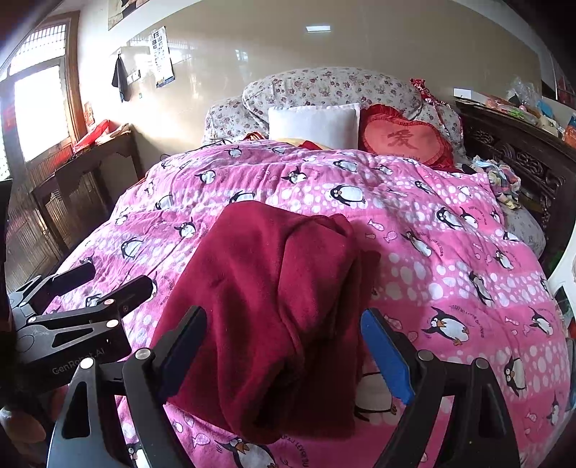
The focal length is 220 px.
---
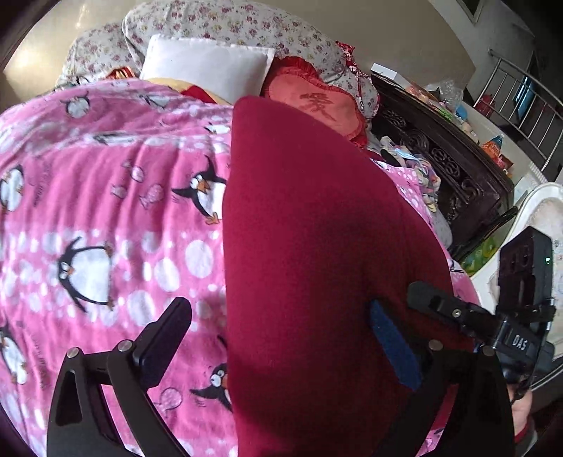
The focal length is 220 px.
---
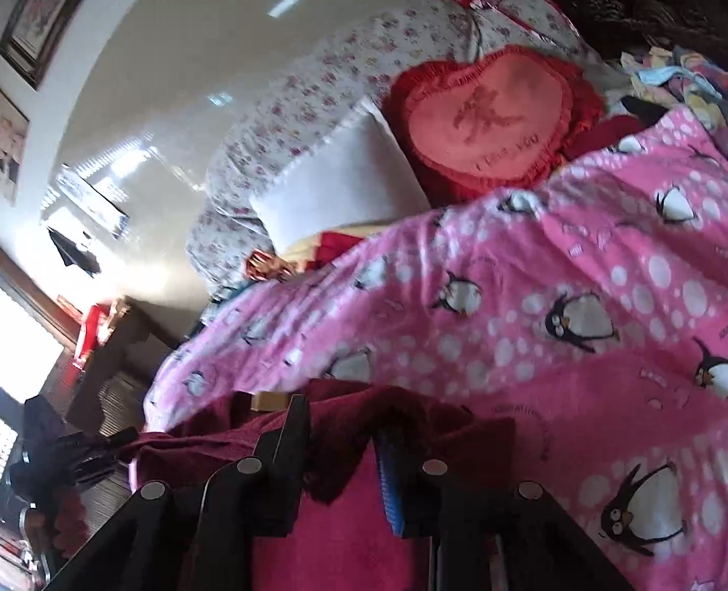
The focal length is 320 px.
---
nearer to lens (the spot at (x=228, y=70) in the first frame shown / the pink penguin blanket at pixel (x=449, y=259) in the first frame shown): The pink penguin blanket at pixel (x=449, y=259) in the first frame shown
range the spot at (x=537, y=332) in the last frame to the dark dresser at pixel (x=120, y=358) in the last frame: 195 centimeters
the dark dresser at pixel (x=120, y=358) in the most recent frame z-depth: 141 centimeters
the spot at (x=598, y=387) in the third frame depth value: 14 centimeters
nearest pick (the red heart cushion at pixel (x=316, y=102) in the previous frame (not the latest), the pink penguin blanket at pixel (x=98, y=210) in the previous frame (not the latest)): The pink penguin blanket
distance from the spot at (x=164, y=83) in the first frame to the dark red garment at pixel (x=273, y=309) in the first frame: 180 centimeters
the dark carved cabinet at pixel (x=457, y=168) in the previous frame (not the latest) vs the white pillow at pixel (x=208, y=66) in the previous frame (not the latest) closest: The white pillow
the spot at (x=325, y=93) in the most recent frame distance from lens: 64 centimeters
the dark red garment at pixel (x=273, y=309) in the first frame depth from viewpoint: 17 centimeters
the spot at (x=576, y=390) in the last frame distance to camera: 15 centimeters
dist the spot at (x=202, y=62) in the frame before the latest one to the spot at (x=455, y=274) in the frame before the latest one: 78 centimeters
